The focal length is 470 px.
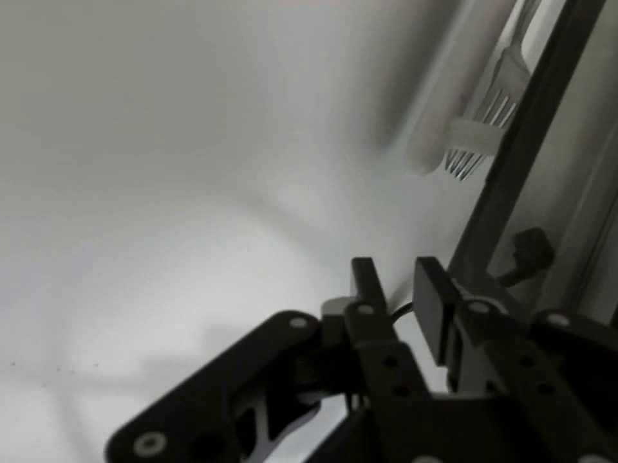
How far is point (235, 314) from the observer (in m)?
0.193

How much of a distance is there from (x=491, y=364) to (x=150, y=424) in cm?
6.9

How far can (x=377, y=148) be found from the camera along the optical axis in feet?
0.715

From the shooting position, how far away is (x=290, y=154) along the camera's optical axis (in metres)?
0.192

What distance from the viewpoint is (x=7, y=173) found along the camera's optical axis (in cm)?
13.9

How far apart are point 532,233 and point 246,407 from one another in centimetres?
23.2

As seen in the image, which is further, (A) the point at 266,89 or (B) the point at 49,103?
(A) the point at 266,89

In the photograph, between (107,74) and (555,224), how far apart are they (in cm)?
28.7

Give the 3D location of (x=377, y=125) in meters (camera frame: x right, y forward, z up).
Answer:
(0.031, 0.215, 0.049)

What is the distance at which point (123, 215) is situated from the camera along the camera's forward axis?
160 millimetres

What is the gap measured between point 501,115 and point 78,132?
204 millimetres

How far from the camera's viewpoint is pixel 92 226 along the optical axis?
0.155 meters

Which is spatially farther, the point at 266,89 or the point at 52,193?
the point at 266,89

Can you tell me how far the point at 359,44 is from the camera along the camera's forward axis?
0.201m

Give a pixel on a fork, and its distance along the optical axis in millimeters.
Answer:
[505,83], 247 millimeters

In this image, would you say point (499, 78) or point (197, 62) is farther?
point (499, 78)

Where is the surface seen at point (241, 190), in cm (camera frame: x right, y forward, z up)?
(-2.6, 18.3, 1.6)

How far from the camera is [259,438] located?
10.2 centimetres
